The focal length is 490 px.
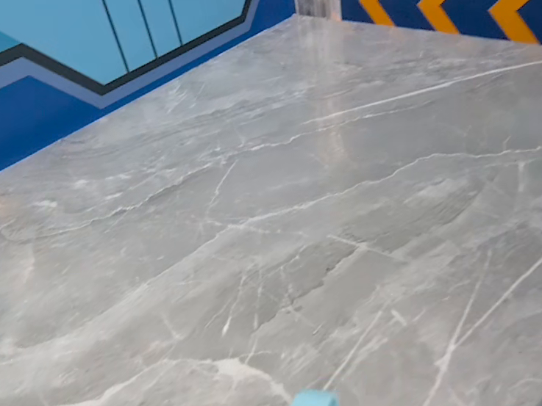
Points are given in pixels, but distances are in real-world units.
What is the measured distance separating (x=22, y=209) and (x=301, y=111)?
0.237m

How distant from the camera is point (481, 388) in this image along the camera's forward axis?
0.199m

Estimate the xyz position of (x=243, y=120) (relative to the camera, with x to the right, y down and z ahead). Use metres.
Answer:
(-0.025, -0.065, 0.436)

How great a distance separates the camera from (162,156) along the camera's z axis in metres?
0.409

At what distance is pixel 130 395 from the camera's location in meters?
0.225

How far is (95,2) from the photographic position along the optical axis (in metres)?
0.501

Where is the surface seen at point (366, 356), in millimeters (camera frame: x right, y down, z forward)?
(43, 66, 221)

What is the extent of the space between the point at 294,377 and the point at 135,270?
0.129 meters

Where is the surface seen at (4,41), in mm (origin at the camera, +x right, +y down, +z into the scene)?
(-241, -134, 454)

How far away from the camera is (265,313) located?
0.826 feet

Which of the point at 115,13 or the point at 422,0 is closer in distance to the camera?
the point at 115,13

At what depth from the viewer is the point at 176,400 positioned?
219 millimetres

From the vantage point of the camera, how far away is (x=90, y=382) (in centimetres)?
23.6

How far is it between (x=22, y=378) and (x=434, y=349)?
206 millimetres

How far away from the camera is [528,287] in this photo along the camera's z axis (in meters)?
0.237

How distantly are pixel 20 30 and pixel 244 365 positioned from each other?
385mm

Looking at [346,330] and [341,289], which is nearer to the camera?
[346,330]

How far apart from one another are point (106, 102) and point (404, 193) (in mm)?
352

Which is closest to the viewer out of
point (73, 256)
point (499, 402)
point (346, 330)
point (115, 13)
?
point (499, 402)

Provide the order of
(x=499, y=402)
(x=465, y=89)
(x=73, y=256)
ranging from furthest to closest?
1. (x=465, y=89)
2. (x=73, y=256)
3. (x=499, y=402)

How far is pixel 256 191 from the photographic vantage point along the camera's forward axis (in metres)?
0.344

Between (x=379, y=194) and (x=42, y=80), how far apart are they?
351 millimetres

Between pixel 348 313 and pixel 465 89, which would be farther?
pixel 465 89
